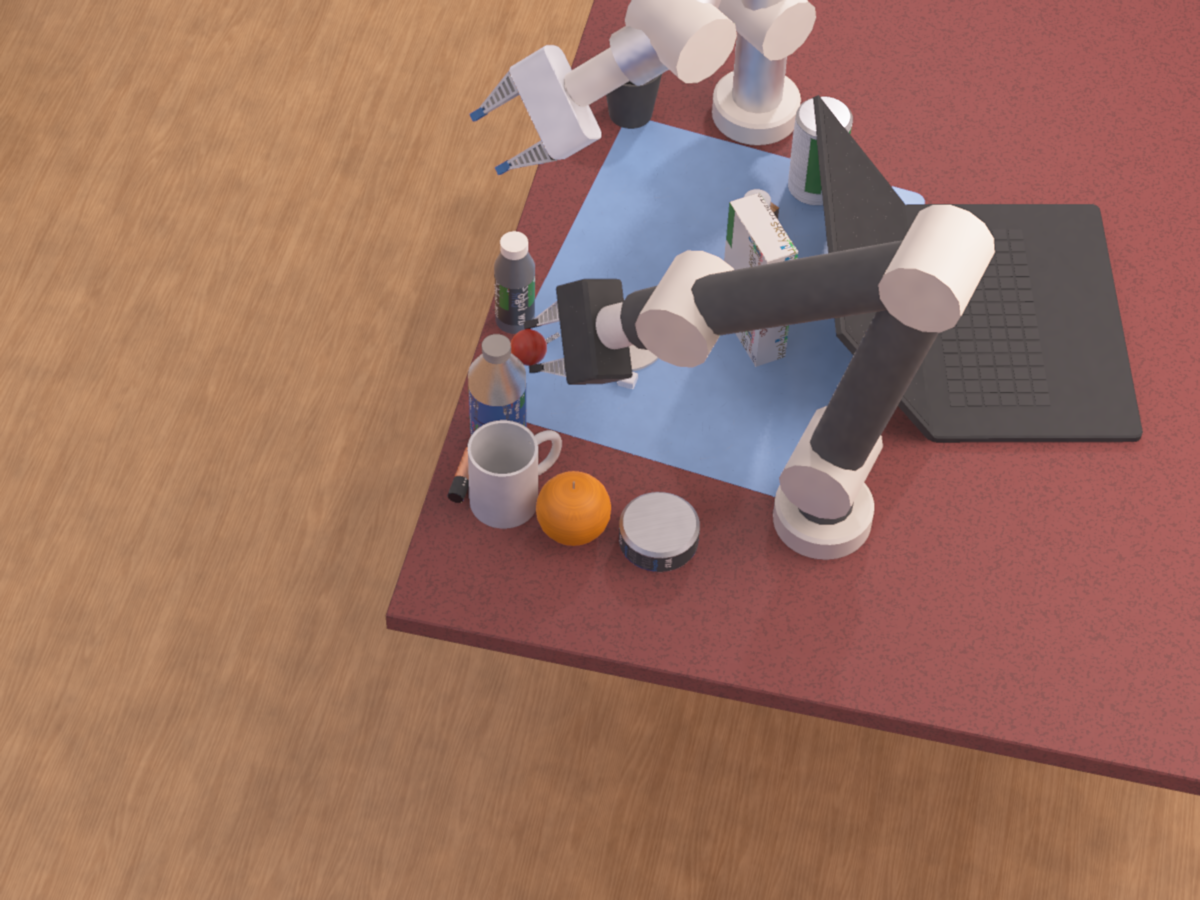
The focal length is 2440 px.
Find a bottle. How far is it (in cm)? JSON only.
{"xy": [496, 385], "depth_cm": 257.0}
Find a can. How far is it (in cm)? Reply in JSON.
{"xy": [659, 532], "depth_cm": 256.6}
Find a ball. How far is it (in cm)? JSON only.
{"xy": [529, 347], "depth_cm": 261.1}
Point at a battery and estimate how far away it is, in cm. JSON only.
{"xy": [460, 481], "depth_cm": 262.2}
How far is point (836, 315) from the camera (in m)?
2.319
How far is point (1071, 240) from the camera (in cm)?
285.6
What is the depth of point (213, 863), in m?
3.041
